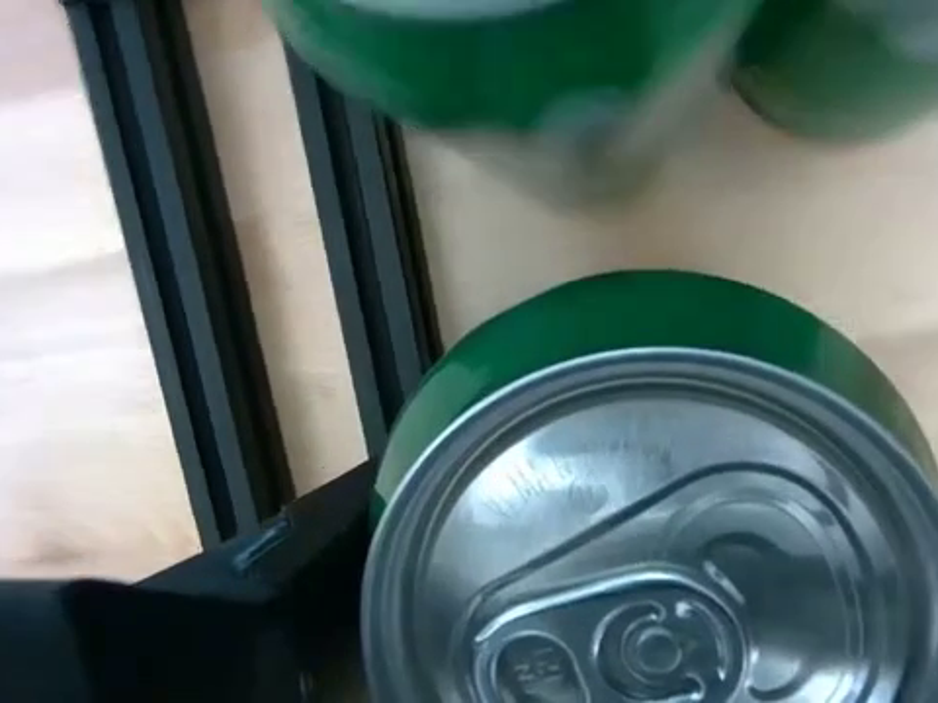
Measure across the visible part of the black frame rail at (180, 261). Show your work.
Actual span ≈ 3.0 cm
Edge pixels: (134, 273), (236, 247)
Span in the image = √((236 − 134)² + (273 − 247)²) = 105 px
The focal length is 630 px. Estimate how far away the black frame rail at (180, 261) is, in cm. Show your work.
Depth = focal length × actual span / span in the image = 630 × 3.0 / 105 = 18.0 cm
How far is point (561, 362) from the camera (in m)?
0.067
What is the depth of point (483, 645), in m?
0.071
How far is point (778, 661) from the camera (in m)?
0.068
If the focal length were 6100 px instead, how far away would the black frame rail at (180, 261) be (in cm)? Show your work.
Depth = focal length × actual span / span in the image = 6100 × 3.0 / 105 = 174.3 cm
